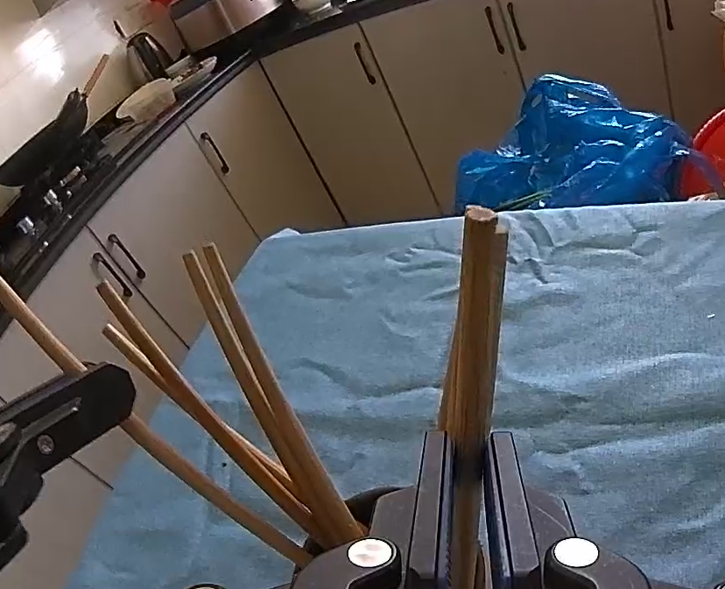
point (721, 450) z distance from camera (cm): 24.4
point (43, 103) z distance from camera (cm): 140.6
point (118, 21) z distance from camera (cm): 161.0
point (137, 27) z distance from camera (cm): 167.6
